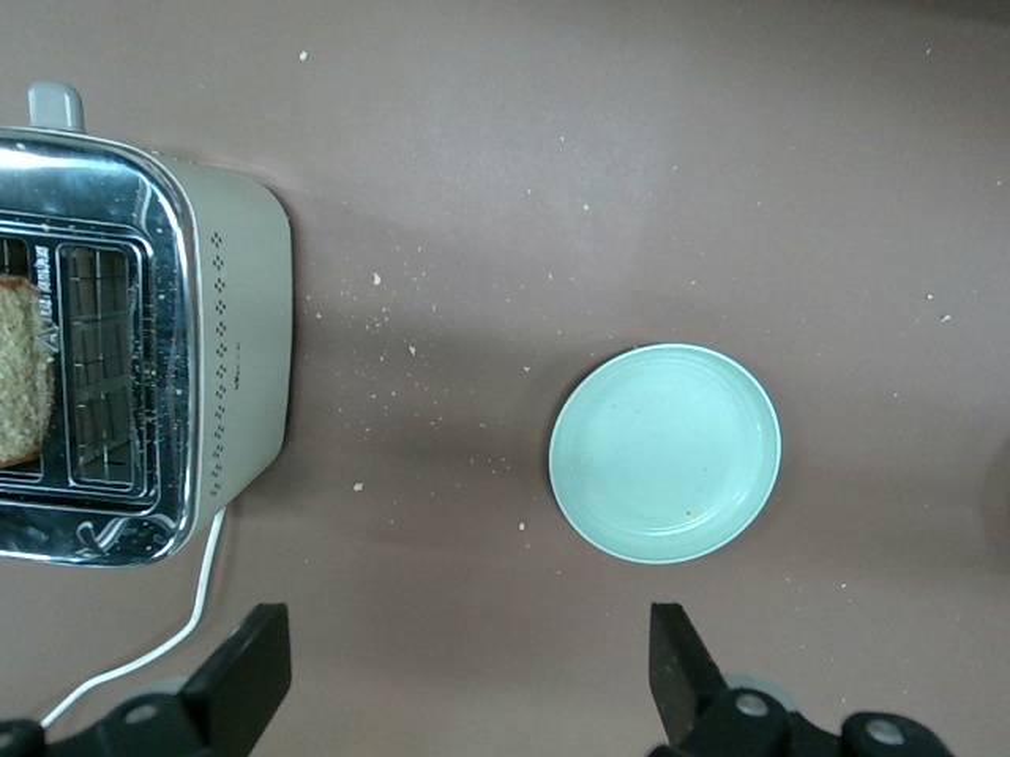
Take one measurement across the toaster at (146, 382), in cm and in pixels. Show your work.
Real span ≈ 23.6 cm
Edges: (146, 150), (146, 562)
Span in the image = 562 - 150 = 412 px
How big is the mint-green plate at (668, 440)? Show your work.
Real span ≈ 19.8 cm
Edges: (549, 453), (780, 453)
Span in the image = 780 - 549 = 231 px
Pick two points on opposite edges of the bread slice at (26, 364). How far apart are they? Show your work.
Real span ≈ 10.3 cm
Edges: (26, 279), (26, 461)
Span in the image = 461 - 279 = 182 px
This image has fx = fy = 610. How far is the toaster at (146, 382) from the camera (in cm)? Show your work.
Depth = focal length × real span / span in the image = 610 × 23.6 / 412 = 34.9 cm
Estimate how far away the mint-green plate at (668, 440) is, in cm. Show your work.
Depth = focal length × real span / span in the image = 610 × 19.8 / 231 = 52.3 cm
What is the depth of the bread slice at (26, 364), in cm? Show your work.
Depth = focal length × real span / span in the image = 610 × 10.3 / 182 = 34.5 cm
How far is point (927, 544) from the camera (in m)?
0.57
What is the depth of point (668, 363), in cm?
51.3
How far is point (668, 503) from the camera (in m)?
0.55
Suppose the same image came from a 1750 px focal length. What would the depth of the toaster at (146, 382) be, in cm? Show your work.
Depth = focal length × real span / span in the image = 1750 × 23.6 / 412 = 100.2 cm
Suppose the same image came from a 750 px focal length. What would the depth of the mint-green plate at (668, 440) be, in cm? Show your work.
Depth = focal length × real span / span in the image = 750 × 19.8 / 231 = 64.3 cm
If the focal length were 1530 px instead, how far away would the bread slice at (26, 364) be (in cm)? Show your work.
Depth = focal length × real span / span in the image = 1530 × 10.3 / 182 = 86.6 cm
